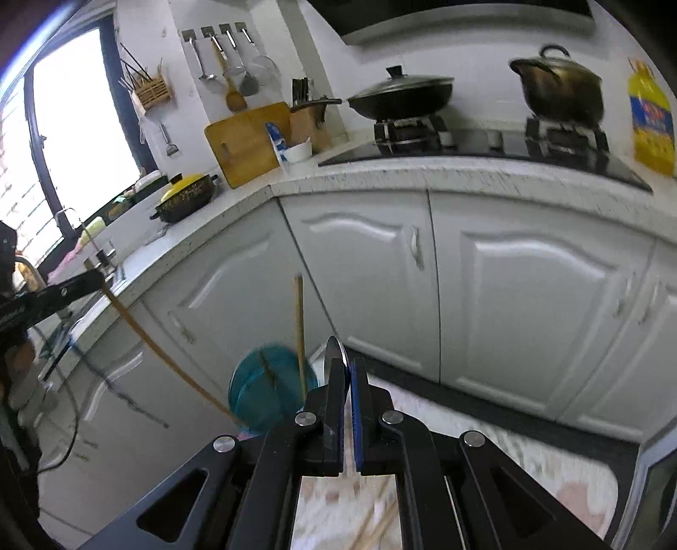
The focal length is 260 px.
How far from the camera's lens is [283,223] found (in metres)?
0.752

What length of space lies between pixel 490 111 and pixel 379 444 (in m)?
0.985

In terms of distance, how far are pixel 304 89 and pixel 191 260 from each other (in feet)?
2.483

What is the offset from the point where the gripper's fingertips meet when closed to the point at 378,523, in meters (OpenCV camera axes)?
(0.045, 0.240, 0.104)

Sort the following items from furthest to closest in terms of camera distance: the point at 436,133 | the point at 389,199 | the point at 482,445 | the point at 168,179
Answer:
1. the point at 168,179
2. the point at 436,133
3. the point at 389,199
4. the point at 482,445

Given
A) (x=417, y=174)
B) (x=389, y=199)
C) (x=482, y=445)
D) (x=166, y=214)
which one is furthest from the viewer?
(x=166, y=214)

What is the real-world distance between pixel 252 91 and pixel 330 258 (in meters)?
0.809

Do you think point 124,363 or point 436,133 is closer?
point 124,363

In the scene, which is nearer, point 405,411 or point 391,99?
point 405,411

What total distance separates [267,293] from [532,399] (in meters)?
0.874

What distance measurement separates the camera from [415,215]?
479mm

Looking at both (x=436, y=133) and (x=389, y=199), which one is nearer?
(x=389, y=199)

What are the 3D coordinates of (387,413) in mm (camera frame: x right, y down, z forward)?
(16, 38, 81)

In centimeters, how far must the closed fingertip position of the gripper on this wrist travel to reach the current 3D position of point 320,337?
90.1

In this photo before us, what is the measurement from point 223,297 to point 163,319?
18.1cm

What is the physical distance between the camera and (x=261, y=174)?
2.966 feet

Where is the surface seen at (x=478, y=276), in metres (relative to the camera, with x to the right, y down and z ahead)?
(0.278, -0.048, 0.477)

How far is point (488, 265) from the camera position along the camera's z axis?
442mm

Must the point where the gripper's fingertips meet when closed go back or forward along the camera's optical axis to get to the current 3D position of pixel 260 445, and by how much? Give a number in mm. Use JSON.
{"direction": "back", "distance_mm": 61}

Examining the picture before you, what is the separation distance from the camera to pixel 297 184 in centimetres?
58.8

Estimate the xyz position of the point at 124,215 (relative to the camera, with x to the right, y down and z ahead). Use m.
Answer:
(-0.891, -0.346, 0.749)

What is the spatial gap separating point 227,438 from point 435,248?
51.6cm

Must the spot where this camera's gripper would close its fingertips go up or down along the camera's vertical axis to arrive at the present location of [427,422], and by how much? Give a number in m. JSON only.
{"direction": "down", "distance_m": 0.135}

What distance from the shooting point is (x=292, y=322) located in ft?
2.905

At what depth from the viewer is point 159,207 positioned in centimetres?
73.0

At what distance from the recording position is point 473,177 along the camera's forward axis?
333 millimetres

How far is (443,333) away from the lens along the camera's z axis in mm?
659
